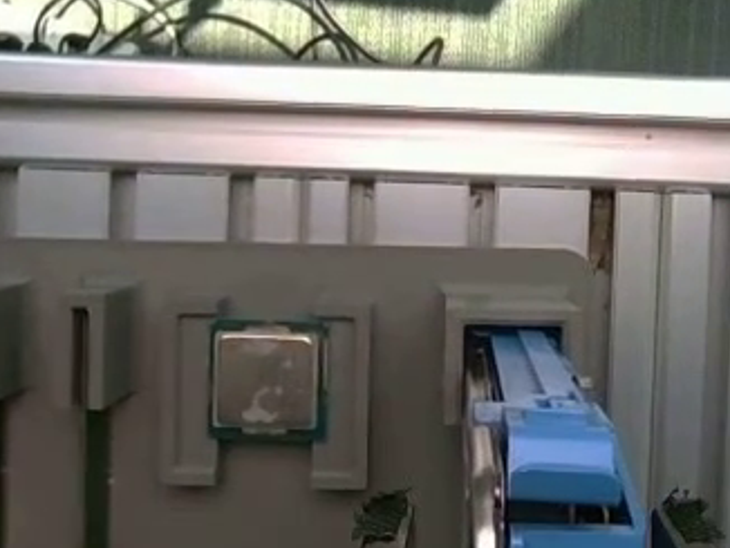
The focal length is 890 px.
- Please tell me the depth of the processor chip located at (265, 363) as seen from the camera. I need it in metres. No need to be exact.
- 0.27 m
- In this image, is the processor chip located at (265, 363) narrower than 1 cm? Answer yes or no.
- no
